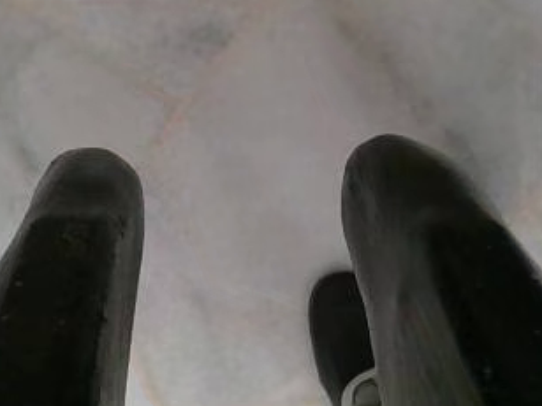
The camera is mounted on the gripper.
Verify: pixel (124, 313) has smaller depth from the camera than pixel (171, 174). yes
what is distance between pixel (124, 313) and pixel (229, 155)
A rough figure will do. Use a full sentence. The vector from pixel (124, 313) to pixel (229, 155) has a length of 61 cm.
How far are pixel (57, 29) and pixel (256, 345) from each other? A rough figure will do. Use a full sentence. The 3D distance between pixel (57, 29) and pixel (256, 345) comes to 36 cm.
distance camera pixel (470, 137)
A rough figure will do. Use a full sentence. The scene depth at pixel (470, 137) is 68 cm.
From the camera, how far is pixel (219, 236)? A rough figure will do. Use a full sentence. Pixel (219, 236) has a depth from the camera of 68 cm.
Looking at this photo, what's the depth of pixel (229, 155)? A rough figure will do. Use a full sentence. The distance between the lens and pixel (229, 155) is 68 cm.
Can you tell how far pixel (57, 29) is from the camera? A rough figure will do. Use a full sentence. The estimated depth of pixel (57, 29) from the camera is 69 cm.
